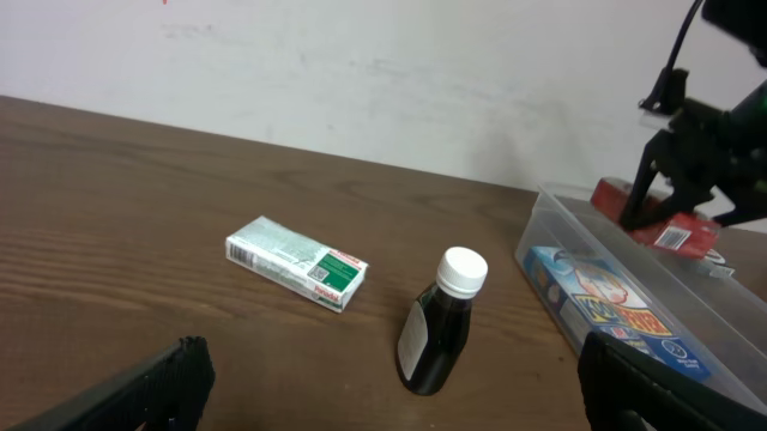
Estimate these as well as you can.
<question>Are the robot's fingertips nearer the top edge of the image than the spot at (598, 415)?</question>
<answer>Yes</answer>
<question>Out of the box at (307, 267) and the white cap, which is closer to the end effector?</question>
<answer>The white cap</answer>
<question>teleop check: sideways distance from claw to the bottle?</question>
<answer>Right 3.4 cm</answer>
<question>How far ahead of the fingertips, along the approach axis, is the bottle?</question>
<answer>Approximately 13.0 cm</answer>
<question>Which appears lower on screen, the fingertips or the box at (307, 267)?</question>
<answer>The fingertips</answer>
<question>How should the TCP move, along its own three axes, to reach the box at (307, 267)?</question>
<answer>Left 6.7 cm; down 11.5 cm; forward 21.0 cm</answer>
